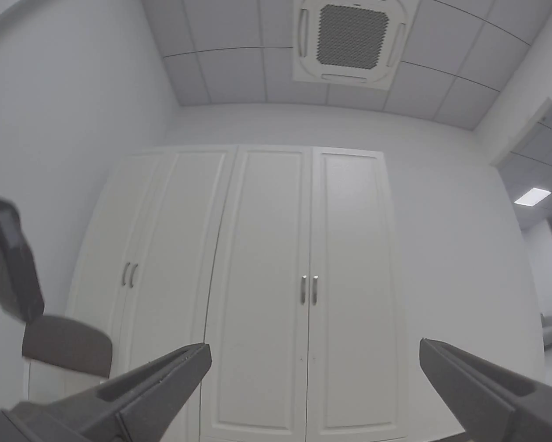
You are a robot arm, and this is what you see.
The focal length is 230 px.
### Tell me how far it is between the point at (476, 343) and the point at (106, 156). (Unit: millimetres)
That's roughly 2919 millimetres.

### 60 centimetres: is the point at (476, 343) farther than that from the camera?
yes

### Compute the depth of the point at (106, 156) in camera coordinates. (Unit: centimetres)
The point at (106, 156) sits about 142.0 centimetres away.

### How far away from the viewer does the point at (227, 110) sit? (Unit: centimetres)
Estimated at 223.3 centimetres.

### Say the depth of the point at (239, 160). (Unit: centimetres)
Somewhere near 117.6 centimetres.

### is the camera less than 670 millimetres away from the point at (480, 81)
no

